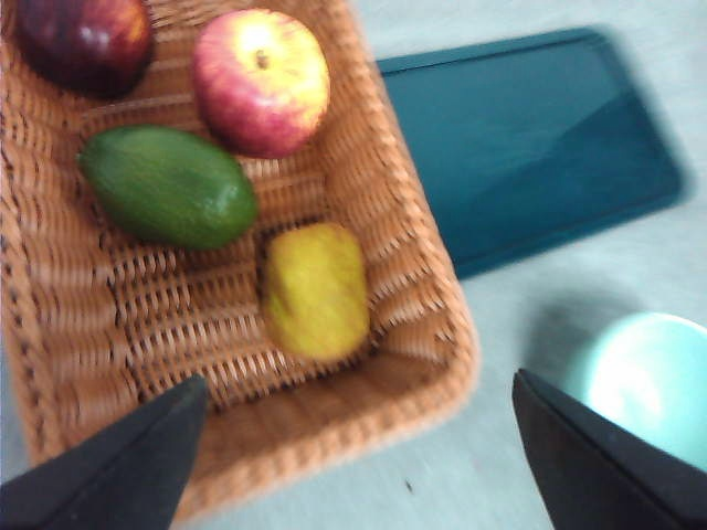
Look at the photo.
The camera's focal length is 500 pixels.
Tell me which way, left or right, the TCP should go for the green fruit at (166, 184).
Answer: left
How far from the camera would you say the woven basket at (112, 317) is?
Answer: 9.9 inches
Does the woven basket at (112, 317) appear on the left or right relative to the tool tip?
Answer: left
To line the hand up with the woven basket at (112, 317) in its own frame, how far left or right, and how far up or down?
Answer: left: 5.0 inches; down: 1.6 inches
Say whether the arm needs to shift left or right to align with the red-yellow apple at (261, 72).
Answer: left
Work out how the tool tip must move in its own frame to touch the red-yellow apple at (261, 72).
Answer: left: 2.0 inches; up: 2.9 inches; forward: 6.3 inches
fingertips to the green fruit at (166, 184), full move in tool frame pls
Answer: left: 3.6 inches; up: 0.9 inches; forward: 5.1 inches
